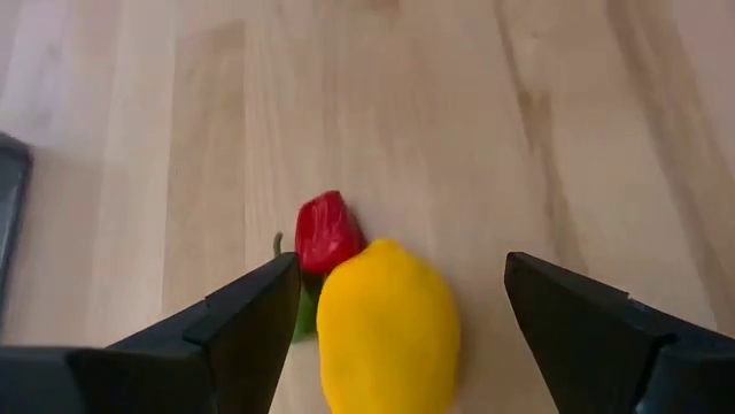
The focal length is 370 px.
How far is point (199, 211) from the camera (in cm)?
19.5
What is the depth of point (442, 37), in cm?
18.8
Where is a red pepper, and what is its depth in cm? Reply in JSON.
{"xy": [330, 242], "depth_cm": 14.9}
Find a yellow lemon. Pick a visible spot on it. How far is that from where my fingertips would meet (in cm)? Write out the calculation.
Where the fingertips would meet: at (405, 276), depth ≈ 11.0 cm
Yellow lemon: at (386, 314), depth ≈ 11.5 cm
Forward = object depth − fingertip depth = 11.5 − 11.0 = 0.5 cm
Right of the fingertips ≈ -0.5 cm
Down from the fingertips ≈ 1.3 cm
Total distance = √(forward² + right² + down²) = √(0.5² + (-0.5)² + 1.3²) = 1.5 cm
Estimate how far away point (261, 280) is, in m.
0.09
